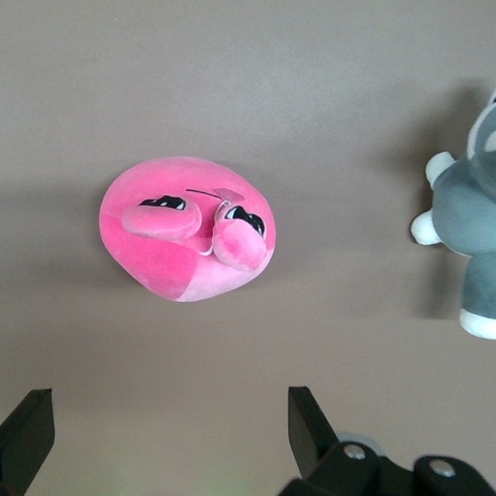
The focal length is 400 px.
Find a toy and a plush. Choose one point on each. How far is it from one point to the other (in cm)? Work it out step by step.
Toy: at (187, 226), depth ≈ 30.3 cm
Plush: at (476, 216), depth ≈ 41.3 cm
Offset across the image ≈ 29.9 cm
Depth offset = 41.3 - 30.3 = 11.0 cm
Total distance = √(offset across the image² + depth offset²) = √(29.9² + 11.0²) = 31.9 cm
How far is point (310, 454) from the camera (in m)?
0.121
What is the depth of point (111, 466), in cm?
59.5
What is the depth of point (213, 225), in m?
0.330
